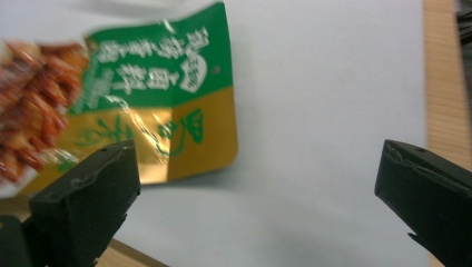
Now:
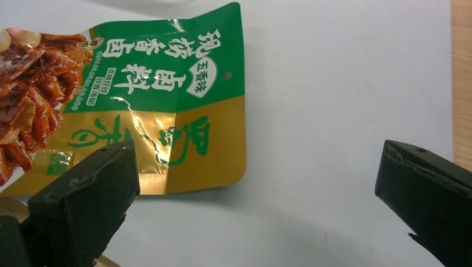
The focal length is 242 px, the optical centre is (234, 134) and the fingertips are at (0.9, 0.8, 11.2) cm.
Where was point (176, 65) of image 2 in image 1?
[169, 65]
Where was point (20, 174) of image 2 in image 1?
[33, 174]
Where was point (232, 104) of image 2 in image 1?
[222, 95]
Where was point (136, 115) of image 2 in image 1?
[135, 113]
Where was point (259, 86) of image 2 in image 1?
[247, 78]
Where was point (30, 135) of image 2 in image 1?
[40, 139]
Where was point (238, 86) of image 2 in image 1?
[227, 78]
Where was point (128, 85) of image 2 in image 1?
[126, 86]
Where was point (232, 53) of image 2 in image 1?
[219, 49]
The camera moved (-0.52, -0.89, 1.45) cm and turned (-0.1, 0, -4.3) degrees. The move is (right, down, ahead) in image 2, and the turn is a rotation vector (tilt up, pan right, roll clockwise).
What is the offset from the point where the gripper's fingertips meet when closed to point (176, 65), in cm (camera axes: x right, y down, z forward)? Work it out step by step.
Same point in image 1: (169, 65)
Lens distortion: small
Without the rotation = (169, 65) rotated by (0.1, 0, 4.3) degrees = (174, 60)
Disparity in y = 60 - 65 = -5 px, too small to triangulate
Depth ≈ 19.8 cm
Right of the camera = (x - centre x) * depth / focal length = (176 - 234) * 19.8 / 242 = -4.7 cm
Down from the camera = (y - centre y) * depth / focal length = (65 - 134) * 19.8 / 242 = -5.6 cm
From the fingertips = (right, down, depth) - fingertips = (-4.7, -5.6, 19.8) - (0.9, 0.8, 11.2) = (-5.6, -6.4, 8.6) cm
Between the fingers? no
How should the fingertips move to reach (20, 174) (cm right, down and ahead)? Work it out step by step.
Same point in image 1: (33, 174)
Lens distortion: small
Without the rotation = (33, 174) rotated by (0.1, 0, 4.3) degrees = (31, 158)
Disparity in y = 158 - 174 = -16 px
Pixels from centre = 158 - 134 = 24 px
Depth = (focal length * move down - pixels from centre * move ahead) / disparity = (242 * (-0.89) - 24 * 1.45) / (-16) = (-215.38 - 34.8) / (-16) = -250.18 / (-16) = 15.6 cm
Right of the camera ≈ -14.0 cm
Down from the camera ≈ 2.6 cm
From the fingertips = (right, down, depth) - fingertips = (-14.0, 2.6, 15.6) - (0.9, 0.8, 11.2) = (-14.9, 1.8, 4.4) cm
Between the fingers? no
